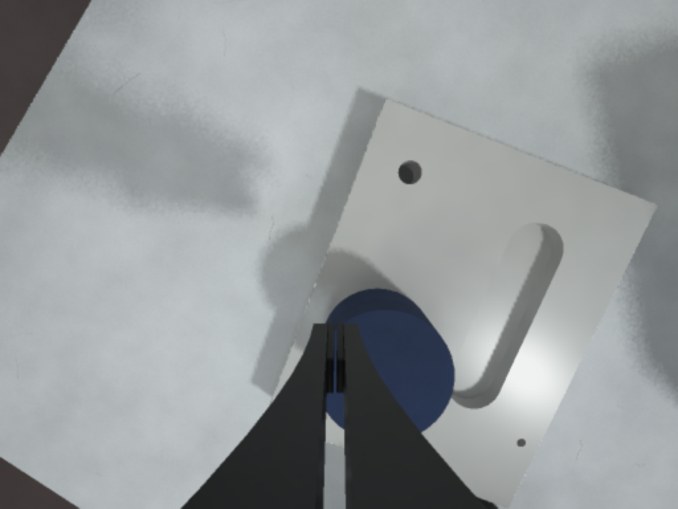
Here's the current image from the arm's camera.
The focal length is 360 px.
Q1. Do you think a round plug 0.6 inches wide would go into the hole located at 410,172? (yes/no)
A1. No.

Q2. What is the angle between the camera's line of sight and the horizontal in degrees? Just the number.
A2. 83

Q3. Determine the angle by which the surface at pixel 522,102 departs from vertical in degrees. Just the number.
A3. 90

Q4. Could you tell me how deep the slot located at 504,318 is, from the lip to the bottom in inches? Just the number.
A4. 0.4

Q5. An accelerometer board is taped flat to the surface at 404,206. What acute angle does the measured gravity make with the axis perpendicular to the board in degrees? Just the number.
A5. 0

